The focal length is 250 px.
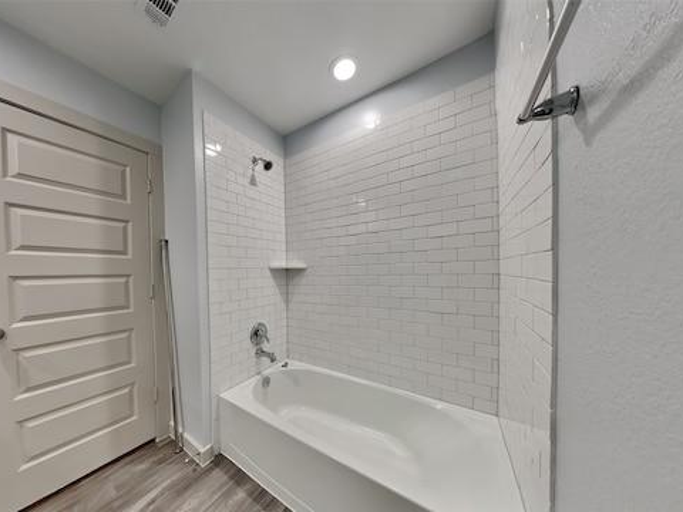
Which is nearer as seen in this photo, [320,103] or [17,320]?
[17,320]

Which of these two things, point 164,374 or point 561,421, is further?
point 164,374

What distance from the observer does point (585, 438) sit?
1.70 ft

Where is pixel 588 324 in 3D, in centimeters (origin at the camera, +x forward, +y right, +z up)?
(51, 41, -12)

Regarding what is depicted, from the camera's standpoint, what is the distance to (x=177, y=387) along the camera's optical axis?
145 cm

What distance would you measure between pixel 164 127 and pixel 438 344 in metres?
2.20

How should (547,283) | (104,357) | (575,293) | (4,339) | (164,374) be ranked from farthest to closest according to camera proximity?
1. (164,374)
2. (104,357)
3. (4,339)
4. (547,283)
5. (575,293)

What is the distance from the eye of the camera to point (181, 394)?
4.73ft

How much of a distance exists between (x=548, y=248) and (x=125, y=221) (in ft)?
6.29

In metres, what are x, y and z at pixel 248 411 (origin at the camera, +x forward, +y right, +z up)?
(1.30, -0.55, -0.85)

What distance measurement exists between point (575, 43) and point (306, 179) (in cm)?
157

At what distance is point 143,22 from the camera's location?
3.40ft

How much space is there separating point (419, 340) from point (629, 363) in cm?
124

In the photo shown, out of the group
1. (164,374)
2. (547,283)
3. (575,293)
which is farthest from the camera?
(164,374)

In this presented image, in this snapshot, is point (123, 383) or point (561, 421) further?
point (123, 383)

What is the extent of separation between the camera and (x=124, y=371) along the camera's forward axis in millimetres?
1290

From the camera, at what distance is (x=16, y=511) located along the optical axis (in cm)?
90

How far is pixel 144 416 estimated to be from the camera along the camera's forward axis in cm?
137

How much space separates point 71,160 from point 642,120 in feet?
6.44

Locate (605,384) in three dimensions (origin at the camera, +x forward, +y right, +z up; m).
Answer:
(0.46, 0.38, -0.20)

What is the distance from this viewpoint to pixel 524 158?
91 centimetres

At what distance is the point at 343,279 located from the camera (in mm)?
1785

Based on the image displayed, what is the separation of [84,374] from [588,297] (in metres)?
2.01
